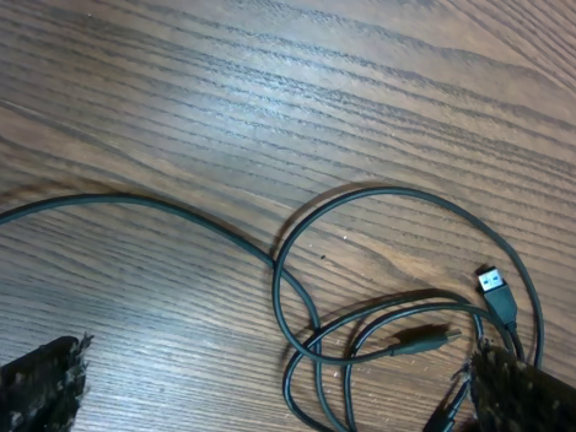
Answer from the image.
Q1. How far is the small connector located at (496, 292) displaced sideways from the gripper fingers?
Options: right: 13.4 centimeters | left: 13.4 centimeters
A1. right: 13.4 centimeters

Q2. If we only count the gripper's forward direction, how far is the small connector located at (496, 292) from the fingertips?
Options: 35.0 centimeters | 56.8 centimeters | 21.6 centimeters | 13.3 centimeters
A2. 13.3 centimeters

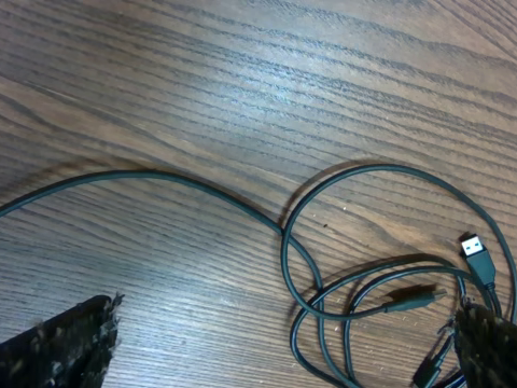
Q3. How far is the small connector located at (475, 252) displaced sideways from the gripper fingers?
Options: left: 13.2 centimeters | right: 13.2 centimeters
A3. right: 13.2 centimeters

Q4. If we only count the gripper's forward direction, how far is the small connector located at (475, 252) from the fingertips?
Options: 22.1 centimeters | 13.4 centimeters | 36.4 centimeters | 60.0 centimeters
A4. 13.4 centimeters

